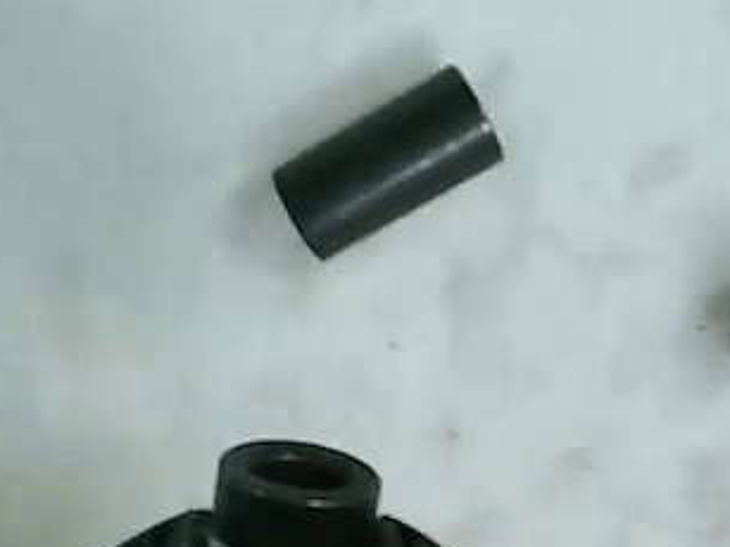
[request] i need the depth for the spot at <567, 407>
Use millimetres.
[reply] About 182 millimetres
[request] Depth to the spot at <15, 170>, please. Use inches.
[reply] About 7.3 inches
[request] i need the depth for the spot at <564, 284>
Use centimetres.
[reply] About 18.0 centimetres
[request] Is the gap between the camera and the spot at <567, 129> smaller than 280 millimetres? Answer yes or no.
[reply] Yes
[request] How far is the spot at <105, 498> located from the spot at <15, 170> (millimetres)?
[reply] About 60 millimetres
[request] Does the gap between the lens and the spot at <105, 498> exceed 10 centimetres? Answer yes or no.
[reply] Yes
